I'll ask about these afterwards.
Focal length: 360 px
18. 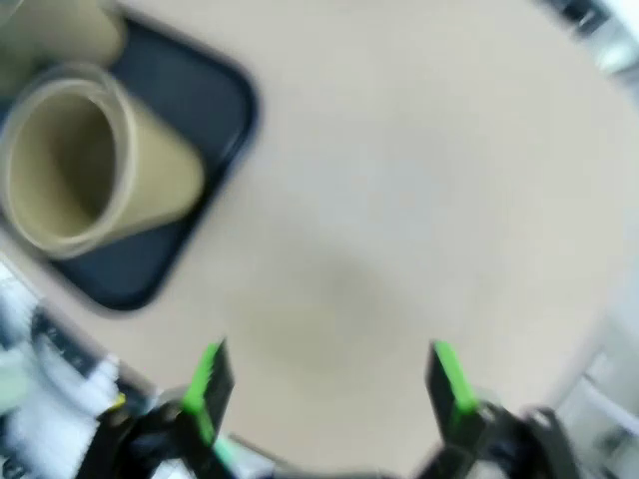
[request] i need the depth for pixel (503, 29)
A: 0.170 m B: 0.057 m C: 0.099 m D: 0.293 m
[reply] D
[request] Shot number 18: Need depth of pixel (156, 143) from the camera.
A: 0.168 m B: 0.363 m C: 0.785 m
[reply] A
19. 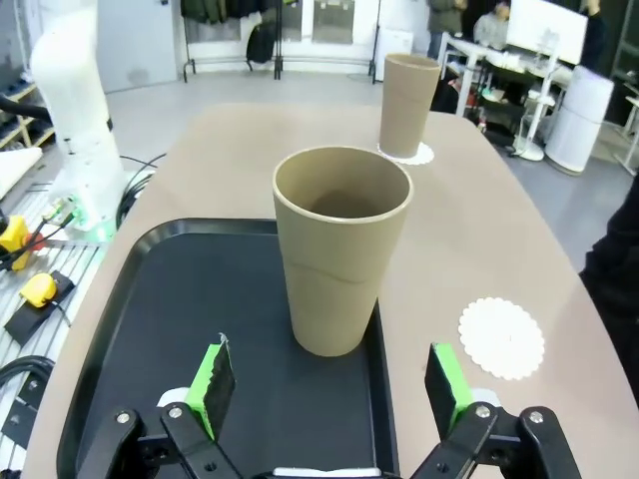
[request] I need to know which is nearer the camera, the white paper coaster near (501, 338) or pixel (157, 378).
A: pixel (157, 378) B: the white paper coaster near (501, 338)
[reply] A
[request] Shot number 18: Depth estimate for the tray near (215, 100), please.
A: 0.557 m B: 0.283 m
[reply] B
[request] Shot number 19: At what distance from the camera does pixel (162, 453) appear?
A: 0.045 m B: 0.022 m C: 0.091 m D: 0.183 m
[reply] C
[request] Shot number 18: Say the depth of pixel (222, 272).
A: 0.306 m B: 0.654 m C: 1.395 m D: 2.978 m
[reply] A
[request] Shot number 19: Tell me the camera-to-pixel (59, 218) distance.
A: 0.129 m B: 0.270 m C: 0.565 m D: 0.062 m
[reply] C
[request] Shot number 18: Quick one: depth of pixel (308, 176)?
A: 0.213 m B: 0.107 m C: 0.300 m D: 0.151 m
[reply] C
